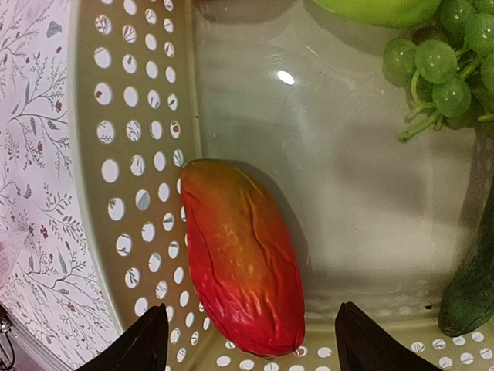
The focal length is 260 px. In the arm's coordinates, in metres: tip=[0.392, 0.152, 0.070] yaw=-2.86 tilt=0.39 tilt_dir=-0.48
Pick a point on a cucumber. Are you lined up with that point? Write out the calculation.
Cucumber: pixel (465, 285)
Where the gripper would land: (258, 303)
Offset right in the image ≈ 0.101 m
Offset up in the image ≈ 0.000 m
Image right, in the arm's axes = (cos(yaw), sin(yaw)) = (cos(-2.86), sin(-2.86)) = (-0.961, -0.278)
Image up, in the arm's axes = (-sin(yaw), cos(yaw)) = (0.278, -0.961)
Move = offset right × image right + offset up × image up = 0.101 × (-0.961, -0.278) + 0.000 × (0.278, -0.961) = (-0.097, -0.028) m
Target = tip + move = (0.392, 0.152) + (-0.097, -0.028) = (0.295, 0.124) m
Length of the move = √((-0.097)² + (-0.028)²) = 0.101 m
Lined up (within 0.02 m)? 0.101 ≥ 0.02, so no
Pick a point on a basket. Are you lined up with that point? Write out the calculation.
Basket: pixel (292, 100)
Where the gripper would land: (258, 303)
Offset right in the image ≈ 0.008 m
Offset up in the image ≈ 0.087 m
Image right, in the arm's axes = (cos(yaw), sin(yaw)) = (cos(-2.86), sin(-2.86)) = (-0.961, -0.278)
Image up, in the arm's axes = (-sin(yaw), cos(yaw)) = (0.278, -0.961)
Move = offset right × image right + offset up × image up = 0.008 × (-0.961, -0.278) + 0.087 × (0.278, -0.961) = (0.016, -0.086) m
Target = tip + move = (0.392, 0.152) + (0.016, -0.086) = (0.408, 0.066) m
Length of the move = √(0.016² + (-0.086)²) = 0.087 m
Lined up (within 0.02 m)? 0.087 ≥ 0.02, so no
